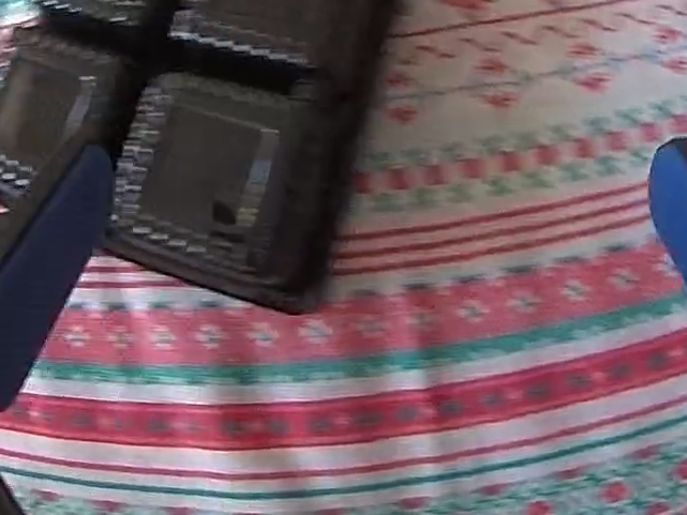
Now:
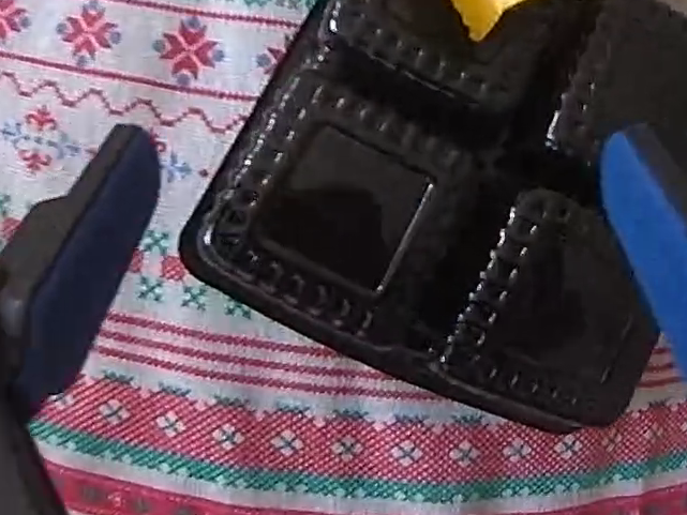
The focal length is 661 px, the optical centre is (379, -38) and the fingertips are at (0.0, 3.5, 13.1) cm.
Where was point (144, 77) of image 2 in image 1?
out of view
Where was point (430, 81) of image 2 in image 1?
[95, 13]
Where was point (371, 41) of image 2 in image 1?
out of view
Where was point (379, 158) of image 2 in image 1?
[57, 74]
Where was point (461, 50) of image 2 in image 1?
out of view
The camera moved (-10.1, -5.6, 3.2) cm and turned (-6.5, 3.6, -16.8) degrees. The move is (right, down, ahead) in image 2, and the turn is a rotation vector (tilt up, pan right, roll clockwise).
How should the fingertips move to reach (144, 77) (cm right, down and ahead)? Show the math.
Match in image 1: out of view, so can't triangulate
Estimated depth ~ 16.0 cm
Right of the camera ~ -6.0 cm
Down from the camera ~ 2.9 cm
From the fingertips = (right, down, depth) - fingertips = (-6.0, 2.9, 16.0) - (0.0, 3.5, 13.1) = (-6.0, -0.6, 2.9) cm
Between the fingers? no
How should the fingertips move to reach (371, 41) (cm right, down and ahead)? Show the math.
Match in image 1: out of view, so can't triangulate
Estimated depth ~ 13.8 cm
Right of the camera = (x - centre x) * depth / focal length = (371 - 379) * 13.8 / 661 = -0.2 cm
Down from the camera = (y - centre y) * depth / focal length = (41 - (-38)) * 13.8 / 661 = 1.6 cm
From the fingertips = (right, down, depth) - fingertips = (-0.2, 1.6, 13.8) - (0.0, 3.5, 13.1) = (-0.2, -1.9, 0.7) cm
Between the fingers? maybe
